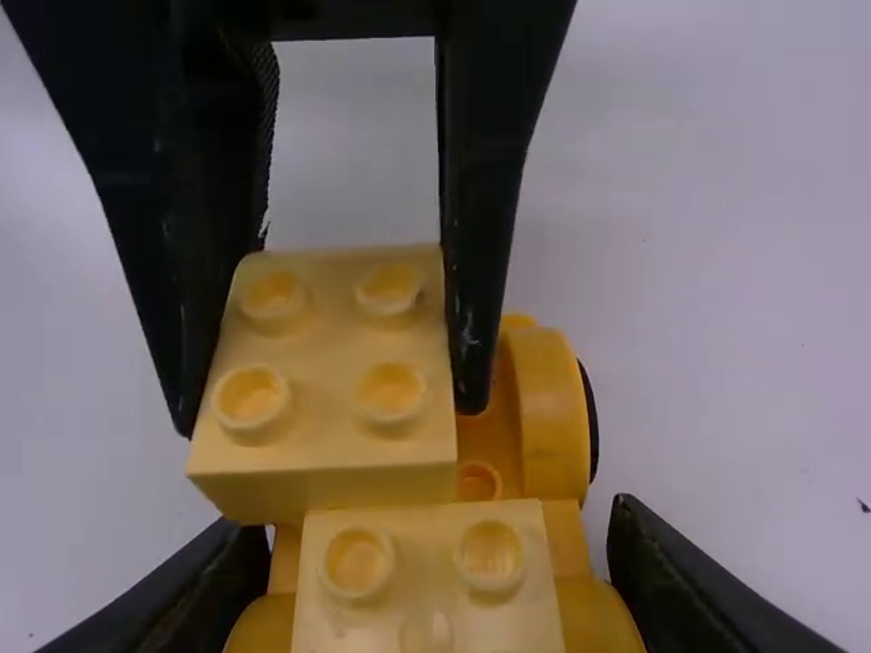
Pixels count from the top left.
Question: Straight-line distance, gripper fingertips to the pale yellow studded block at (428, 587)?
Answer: The distance from the fingertips to the pale yellow studded block at (428, 587) is 3.1cm.

